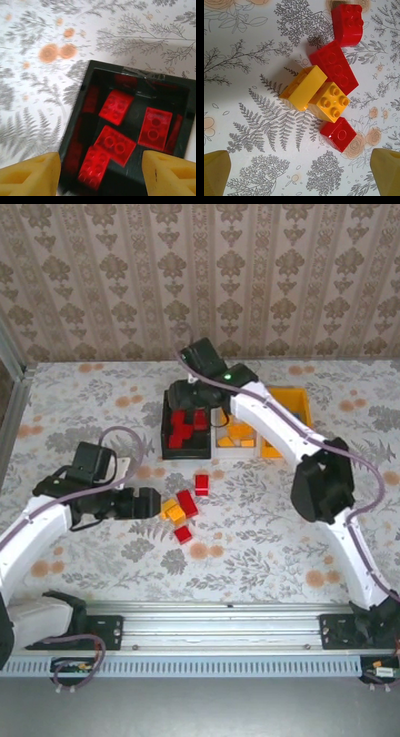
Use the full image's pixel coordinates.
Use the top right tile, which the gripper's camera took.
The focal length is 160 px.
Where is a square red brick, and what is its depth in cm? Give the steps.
Position in the image: (347, 25)
Edge pixels: (333, 26), (363, 23)
Size in pixels = √((363 − 333)² + (26 − 23)²) = 30 px
True size ≈ 3.7 cm
Distance from the camera = focal length × true size ÷ size in pixels = 160 × 3.7 ÷ 30 = 19.7 cm
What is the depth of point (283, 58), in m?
0.182
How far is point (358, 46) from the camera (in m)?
0.225
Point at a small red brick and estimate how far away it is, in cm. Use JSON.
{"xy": [338, 134], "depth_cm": 19.2}
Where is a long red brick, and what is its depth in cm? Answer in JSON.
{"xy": [334, 67], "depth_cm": 18.5}
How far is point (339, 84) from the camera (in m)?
0.189
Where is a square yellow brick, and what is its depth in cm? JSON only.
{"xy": [330, 102], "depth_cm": 16.0}
